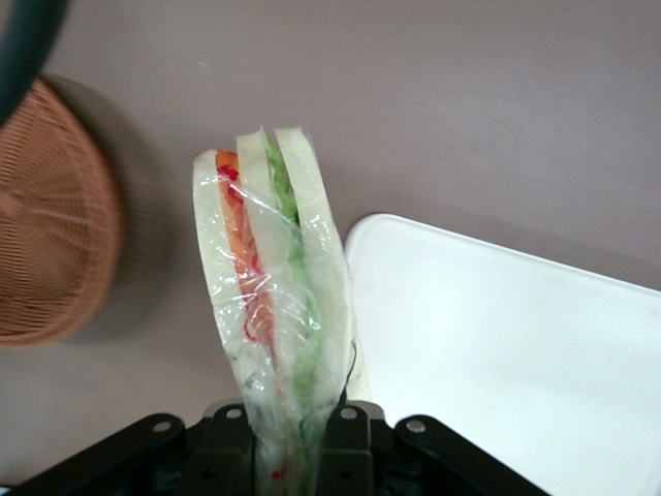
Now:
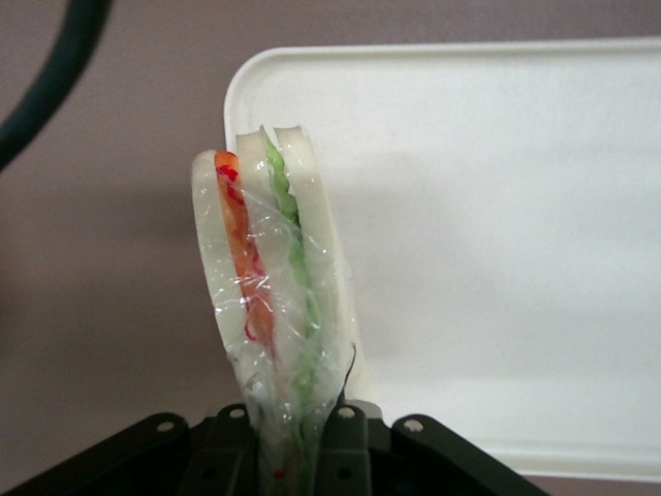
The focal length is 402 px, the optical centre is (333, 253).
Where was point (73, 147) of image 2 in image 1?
hidden
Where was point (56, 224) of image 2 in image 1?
hidden
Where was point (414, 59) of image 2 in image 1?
[470, 238]
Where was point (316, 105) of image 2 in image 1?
[407, 245]
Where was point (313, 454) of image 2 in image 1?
on the gripper
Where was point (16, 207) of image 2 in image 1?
hidden
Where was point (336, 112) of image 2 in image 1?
[417, 252]
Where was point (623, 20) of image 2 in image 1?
[589, 253]
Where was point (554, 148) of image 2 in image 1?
[535, 307]
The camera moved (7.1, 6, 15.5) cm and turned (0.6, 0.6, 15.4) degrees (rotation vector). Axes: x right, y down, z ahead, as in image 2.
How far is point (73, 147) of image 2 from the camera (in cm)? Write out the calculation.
Match in image 1: hidden, so can't triangulate
Depth by eye ≈ 24.1 cm
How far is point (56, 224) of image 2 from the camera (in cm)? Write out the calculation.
Match in image 1: hidden, so can't triangulate
Depth by eye ≈ 25.7 cm
